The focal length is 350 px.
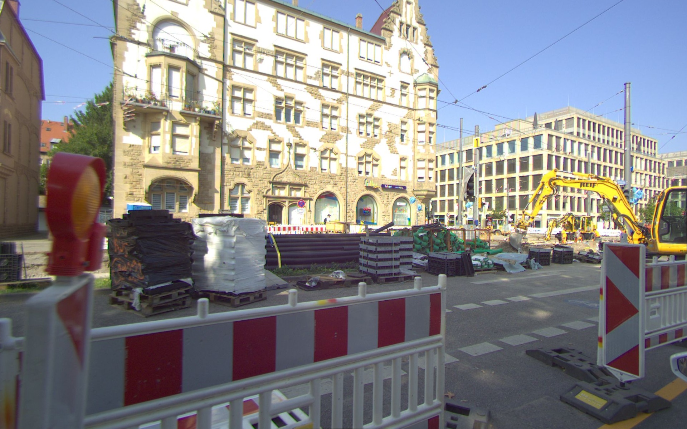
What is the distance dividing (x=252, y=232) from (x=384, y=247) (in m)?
3.11

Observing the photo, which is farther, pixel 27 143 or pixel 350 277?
pixel 27 143

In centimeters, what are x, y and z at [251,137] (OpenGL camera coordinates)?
(-749, 605, -2769)

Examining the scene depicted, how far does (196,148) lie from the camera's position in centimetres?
2508

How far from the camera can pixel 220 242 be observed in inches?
221

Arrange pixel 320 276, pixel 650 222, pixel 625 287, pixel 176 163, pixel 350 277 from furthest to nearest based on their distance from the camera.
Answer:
pixel 176 163 > pixel 650 222 > pixel 350 277 > pixel 320 276 > pixel 625 287

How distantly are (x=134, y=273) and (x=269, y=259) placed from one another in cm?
316

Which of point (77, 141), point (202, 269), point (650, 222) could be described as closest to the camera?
point (202, 269)

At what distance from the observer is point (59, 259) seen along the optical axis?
40.6 feet

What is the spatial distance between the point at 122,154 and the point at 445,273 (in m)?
22.8

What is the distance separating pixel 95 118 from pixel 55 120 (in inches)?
1243

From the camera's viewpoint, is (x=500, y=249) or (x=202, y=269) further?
(x=500, y=249)

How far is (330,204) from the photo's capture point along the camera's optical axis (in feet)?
105

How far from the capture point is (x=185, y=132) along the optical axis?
24167mm

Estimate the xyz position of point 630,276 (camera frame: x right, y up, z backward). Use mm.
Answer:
(2333, -467, -2893)

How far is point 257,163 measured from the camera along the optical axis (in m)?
28.0

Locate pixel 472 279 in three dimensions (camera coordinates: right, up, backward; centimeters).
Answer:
(294, -138, -819)

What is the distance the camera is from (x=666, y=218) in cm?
1062

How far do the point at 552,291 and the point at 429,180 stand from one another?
30045 millimetres

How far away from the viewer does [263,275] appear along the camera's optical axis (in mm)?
7081

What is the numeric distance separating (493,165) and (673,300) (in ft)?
260

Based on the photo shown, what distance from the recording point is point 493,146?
254 ft

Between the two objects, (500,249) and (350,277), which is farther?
(500,249)
